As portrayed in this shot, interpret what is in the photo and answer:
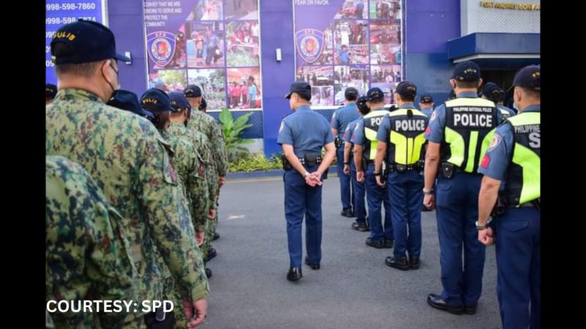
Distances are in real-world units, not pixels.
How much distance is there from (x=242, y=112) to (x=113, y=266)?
13.2 m

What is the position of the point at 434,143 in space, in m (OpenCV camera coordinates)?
(1.27, -0.19, 4.37)

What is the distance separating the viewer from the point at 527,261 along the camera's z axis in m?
3.24

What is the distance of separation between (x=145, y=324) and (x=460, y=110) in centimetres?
322

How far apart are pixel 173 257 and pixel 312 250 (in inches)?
146

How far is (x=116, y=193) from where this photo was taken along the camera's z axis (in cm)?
212

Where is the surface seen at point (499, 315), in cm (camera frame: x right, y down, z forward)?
(184, 135, 436)

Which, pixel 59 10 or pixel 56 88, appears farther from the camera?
pixel 59 10

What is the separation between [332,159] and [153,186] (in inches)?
137

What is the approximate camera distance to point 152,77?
46.9ft

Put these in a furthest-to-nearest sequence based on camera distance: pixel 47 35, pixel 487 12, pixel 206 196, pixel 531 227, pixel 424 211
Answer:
pixel 487 12 > pixel 424 211 > pixel 47 35 > pixel 206 196 > pixel 531 227

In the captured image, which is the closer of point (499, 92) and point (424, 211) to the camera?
point (499, 92)

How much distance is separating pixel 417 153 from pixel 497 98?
2.24 metres

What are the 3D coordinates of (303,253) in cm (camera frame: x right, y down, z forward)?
(14, 117, 645)

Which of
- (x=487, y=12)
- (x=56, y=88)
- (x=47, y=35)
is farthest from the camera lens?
(x=487, y=12)

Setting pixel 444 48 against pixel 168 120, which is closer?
pixel 168 120

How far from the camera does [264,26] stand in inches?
566

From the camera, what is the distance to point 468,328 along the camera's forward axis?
4.11 meters

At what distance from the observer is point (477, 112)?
4281 millimetres

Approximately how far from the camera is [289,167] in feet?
17.7

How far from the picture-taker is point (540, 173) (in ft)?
9.78

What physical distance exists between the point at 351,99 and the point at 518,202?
548cm

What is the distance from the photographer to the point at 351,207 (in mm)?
8625
